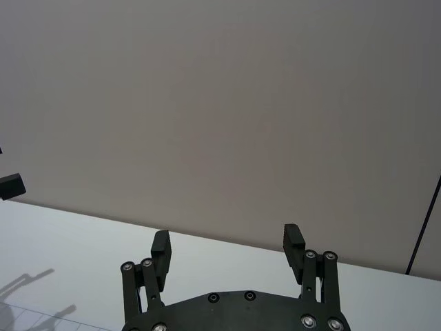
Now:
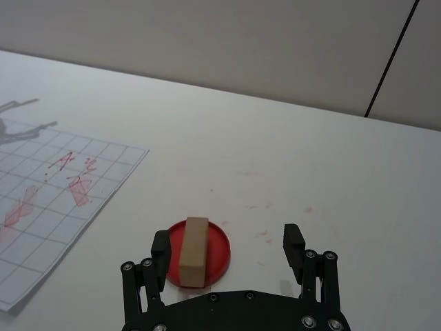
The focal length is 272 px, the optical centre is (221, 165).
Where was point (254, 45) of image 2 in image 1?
[285, 207]
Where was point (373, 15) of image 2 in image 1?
[403, 186]
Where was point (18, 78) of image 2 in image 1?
[33, 240]
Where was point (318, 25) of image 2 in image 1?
[349, 192]
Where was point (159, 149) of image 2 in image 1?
out of view
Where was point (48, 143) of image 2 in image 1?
out of view
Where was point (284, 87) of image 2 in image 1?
[317, 244]
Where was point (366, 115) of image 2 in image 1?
[406, 271]
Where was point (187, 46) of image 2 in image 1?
[216, 205]
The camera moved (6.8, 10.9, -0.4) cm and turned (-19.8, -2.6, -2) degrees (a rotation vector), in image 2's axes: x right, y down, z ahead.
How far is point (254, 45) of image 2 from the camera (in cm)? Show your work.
In image 1: (285, 207)
Lens distortion: small
With the camera's turn undone = (285, 207) rotated by (19.8, 2.6, 2) degrees = (299, 114)
Parallax in y = 114 - 45 = 69 px
Pixels from centre = 114 - 165 = -51 px
Depth = (focal length * move down - pixels from centre * move ahead) / parallax = (272 * 10.9 - (-51) * (-0.4)) / 69 = (2964.8 - 20.4) / 69 = 2944.4 / 69 = 42.7 cm
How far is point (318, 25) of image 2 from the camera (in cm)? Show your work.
In image 1: (349, 192)
Lens distortion: small
With the camera's turn undone = (349, 192) rotated by (19.8, 2.6, 2) degrees = (368, 101)
Parallax in y = 101 - 25 = 76 px
Pixels from centre = 101 - 165 = -64 px
Depth = (focal length * move down - pixels from centre * move ahead) / parallax = (272 * 10.9 - (-64) * (-0.4)) / 76 = (2964.8 - 25.6) / 76 = 2939.2 / 76 = 38.7 cm
